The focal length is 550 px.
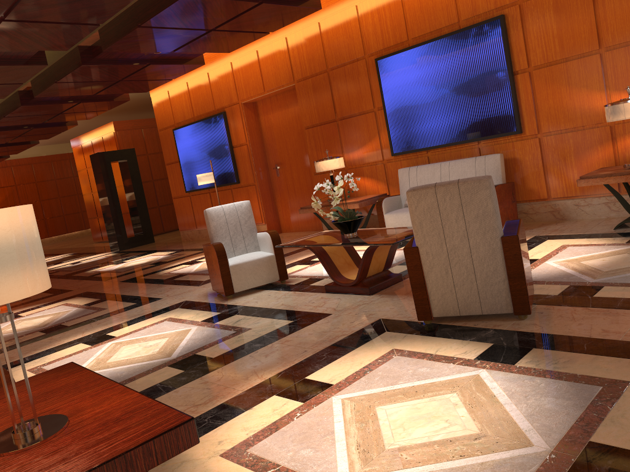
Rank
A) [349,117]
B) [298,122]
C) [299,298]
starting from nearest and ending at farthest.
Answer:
[299,298]
[349,117]
[298,122]

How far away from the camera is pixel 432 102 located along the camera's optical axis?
748 cm

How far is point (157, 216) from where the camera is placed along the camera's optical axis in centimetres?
1646

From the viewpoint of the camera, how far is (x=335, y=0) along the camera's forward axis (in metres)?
8.40

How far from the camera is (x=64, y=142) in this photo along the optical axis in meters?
23.9

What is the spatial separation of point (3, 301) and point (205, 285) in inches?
207

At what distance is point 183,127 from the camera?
39.0ft

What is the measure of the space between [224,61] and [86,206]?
995cm

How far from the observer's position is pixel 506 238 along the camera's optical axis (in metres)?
3.37

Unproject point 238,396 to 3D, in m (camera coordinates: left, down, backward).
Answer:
(0.44, 1.05, -3.13)

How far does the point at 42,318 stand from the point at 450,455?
5.96 m

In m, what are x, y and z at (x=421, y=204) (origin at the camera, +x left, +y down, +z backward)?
(-0.68, -0.06, -3.52)

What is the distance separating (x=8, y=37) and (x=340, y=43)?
454 cm

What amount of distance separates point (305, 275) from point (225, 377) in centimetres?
281

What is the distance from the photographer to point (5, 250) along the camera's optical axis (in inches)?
63.6

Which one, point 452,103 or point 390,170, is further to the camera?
point 390,170

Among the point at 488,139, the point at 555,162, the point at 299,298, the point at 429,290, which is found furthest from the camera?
the point at 488,139

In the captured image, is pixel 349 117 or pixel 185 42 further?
pixel 349 117

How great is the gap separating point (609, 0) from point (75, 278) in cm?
923

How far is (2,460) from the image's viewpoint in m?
1.63

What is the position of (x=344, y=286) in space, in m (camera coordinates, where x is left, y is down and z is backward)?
(-0.28, 0.67, -5.07)

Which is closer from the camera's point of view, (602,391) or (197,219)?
(602,391)

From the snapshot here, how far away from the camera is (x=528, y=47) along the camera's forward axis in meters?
6.51
